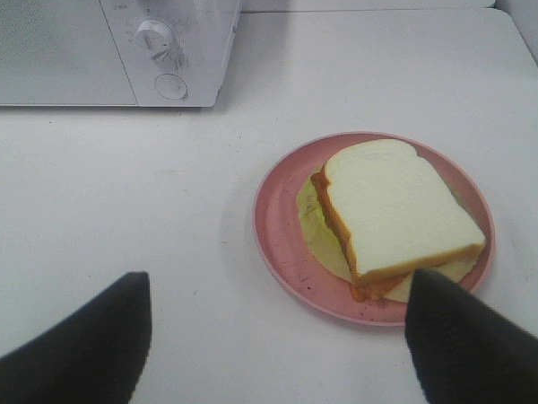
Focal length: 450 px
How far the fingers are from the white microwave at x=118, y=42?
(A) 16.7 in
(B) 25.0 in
A

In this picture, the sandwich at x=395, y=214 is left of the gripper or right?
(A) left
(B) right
B

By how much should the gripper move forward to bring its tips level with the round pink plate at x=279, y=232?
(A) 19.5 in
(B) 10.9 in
B

